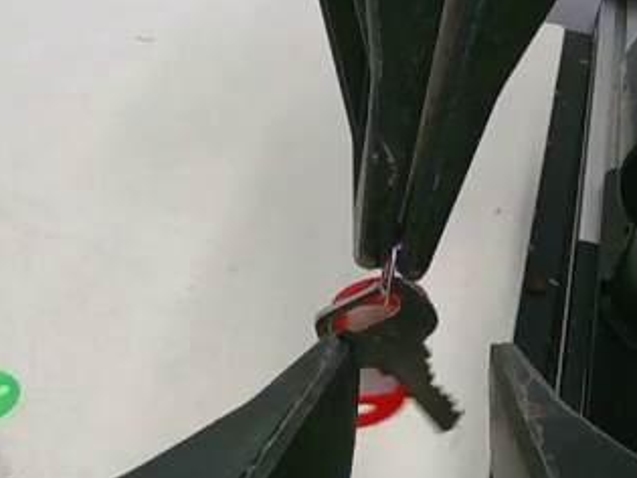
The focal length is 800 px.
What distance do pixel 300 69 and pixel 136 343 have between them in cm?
20.9

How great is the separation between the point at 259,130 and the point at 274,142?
0.042ft

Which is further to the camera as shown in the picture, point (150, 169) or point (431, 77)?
point (150, 169)

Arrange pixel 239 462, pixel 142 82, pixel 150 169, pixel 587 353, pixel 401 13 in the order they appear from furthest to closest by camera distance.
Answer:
pixel 142 82, pixel 150 169, pixel 587 353, pixel 401 13, pixel 239 462

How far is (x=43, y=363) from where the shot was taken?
1.115 ft

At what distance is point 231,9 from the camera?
52.9 centimetres

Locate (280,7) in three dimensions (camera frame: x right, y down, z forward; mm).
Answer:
(-23, -150, 532)

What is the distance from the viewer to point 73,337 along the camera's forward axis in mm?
349

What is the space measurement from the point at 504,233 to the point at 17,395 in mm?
226

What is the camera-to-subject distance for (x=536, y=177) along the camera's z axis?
16.45 inches

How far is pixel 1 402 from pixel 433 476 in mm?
169

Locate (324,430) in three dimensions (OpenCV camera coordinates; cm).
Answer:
(0.1, 2.7, 11.2)

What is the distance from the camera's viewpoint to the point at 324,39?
50.7 centimetres

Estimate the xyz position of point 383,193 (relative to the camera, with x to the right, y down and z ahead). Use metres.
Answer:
(0.012, -0.008, 0.145)

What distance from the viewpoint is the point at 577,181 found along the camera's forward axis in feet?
1.37

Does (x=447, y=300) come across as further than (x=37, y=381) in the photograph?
Yes

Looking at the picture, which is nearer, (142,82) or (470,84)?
(470,84)

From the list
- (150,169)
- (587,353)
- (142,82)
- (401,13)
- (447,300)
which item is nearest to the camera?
(401,13)

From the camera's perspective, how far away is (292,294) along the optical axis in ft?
1.19

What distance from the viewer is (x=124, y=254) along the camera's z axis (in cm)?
38.2

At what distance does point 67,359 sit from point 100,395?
24 mm

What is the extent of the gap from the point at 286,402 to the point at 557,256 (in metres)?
0.30

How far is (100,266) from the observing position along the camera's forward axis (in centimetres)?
37.7
